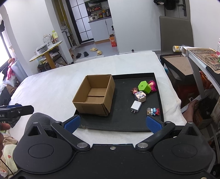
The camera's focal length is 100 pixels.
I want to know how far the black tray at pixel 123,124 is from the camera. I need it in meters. around 0.428 m
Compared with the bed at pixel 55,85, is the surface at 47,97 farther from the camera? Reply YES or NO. NO
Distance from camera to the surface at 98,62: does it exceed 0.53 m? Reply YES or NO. YES
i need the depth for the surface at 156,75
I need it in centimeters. around 60.0 cm
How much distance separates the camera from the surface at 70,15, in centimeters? around 249.7 cm
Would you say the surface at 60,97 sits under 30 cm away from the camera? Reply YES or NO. NO
